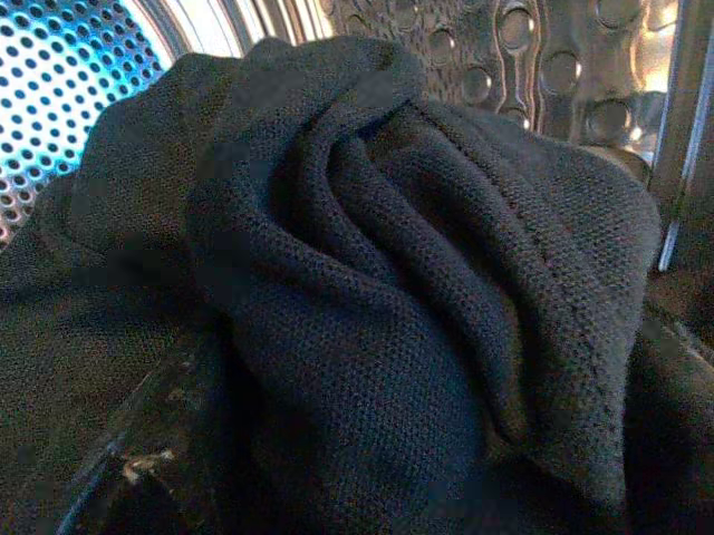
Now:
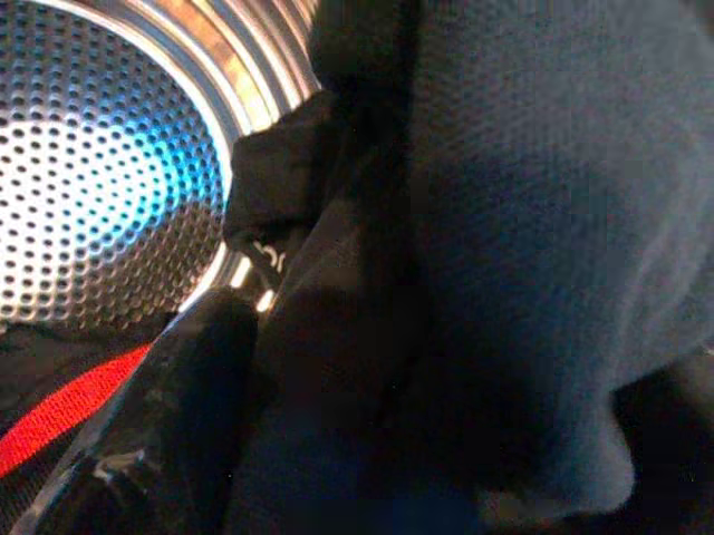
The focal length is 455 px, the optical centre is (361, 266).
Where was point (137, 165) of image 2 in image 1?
[55, 64]
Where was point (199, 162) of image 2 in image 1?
[124, 45]
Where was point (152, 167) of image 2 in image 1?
[73, 63]
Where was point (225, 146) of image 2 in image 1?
[148, 19]
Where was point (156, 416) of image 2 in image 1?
on the gripper
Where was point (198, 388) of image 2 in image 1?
on the gripper
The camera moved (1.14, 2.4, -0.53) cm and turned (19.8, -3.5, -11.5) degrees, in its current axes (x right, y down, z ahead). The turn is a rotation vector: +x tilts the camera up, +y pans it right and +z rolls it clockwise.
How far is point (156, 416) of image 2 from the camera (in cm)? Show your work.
In image 1: it moves with the camera, so can't triangulate
Depth ≈ 6.1 cm
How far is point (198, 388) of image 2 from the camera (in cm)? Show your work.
In image 1: it moves with the camera, so can't triangulate
Depth ≈ 6.8 cm
